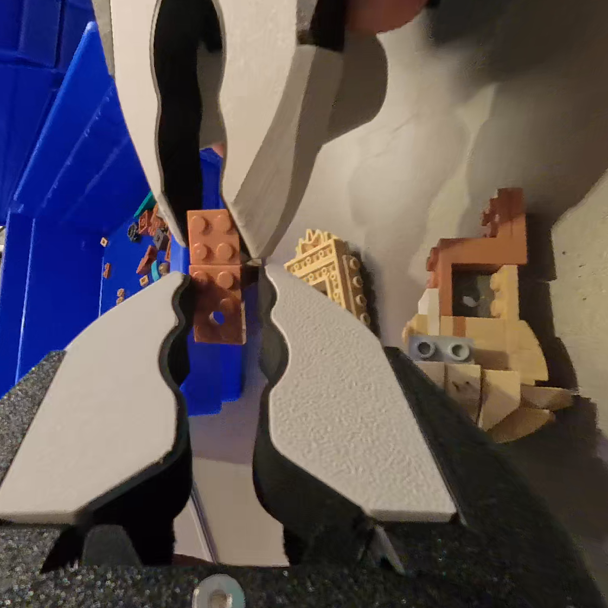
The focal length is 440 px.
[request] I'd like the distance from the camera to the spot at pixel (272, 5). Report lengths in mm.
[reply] around 93 millimeters
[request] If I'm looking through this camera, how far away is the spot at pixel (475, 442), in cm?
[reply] around 8.0 centimeters
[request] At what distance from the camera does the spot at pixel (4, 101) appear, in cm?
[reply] around 29.8 centimeters
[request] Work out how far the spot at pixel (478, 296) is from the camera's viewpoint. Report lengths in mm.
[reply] around 146 millimeters
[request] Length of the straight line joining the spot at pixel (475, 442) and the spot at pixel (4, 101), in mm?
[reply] around 383 millimeters
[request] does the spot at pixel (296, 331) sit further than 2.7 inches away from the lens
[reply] yes
